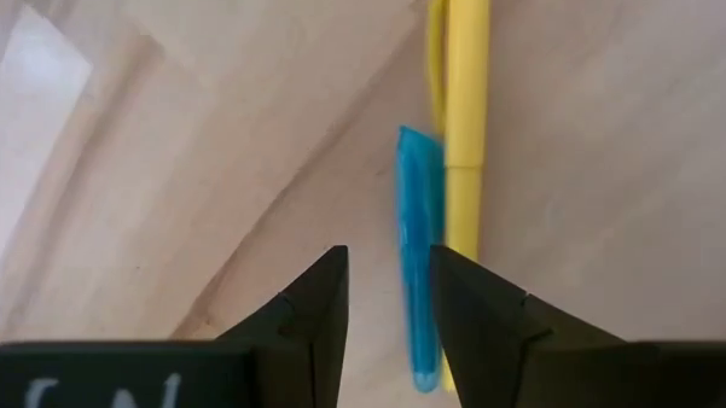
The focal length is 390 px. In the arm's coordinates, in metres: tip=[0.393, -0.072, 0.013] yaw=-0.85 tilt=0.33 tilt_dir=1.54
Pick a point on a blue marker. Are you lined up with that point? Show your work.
Blue marker: at (416, 255)
Spot straight below the gripper: (402, 247)
Gap right in the picture ≈ 0.004 m
Gap up in the picture ≈ -0.003 m
Picture right, in the arm's axes = (cos(yaw), sin(yaw)) = (cos(-0.85), sin(-0.85)) = (0.660, -0.751)
Picture up, in the arm's axes = (-sin(yaw), cos(yaw)) = (0.751, 0.660)
Move = gap right × picture right + gap up × picture up = 0.004 × (0.660, -0.751) + (-0.003) × (0.751, 0.660) = (0.000, -0.005) m
Goal = tip + move = (0.393, -0.072) + (0.000, -0.005) = (0.393, -0.077) m
Length of the move = √(0.000² + (-0.005)²) = 0.005 m
Lined up (within 0.02 m)? 0.005 < 0.02, so yes
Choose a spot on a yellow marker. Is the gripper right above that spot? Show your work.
Yellow marker: at (464, 134)
Spot straight below the gripper: (402, 247)
Gap right in the picture ≈ 0.019 m
Gap up in the picture ≈ 0.037 m
Picture right, in the arm's axes = (cos(yaw), sin(yaw)) = (cos(-0.85), sin(-0.85)) = (0.660, -0.751)
Picture up, in the arm's axes = (-sin(yaw), cos(yaw)) = (0.751, 0.660)
Move = gap right × picture right + gap up × picture up = 0.019 × (0.660, -0.751) + 0.037 × (0.751, 0.660) = (0.040, 0.010) m
Goal = tip + move = (0.393, -0.072) + (0.040, 0.010) = (0.433, -0.062) m
Length of the move = √(0.040² + 0.010²) = 0.041 m
Lined up (within 0.02 m)? 0.041 ≥ 0.02, so no
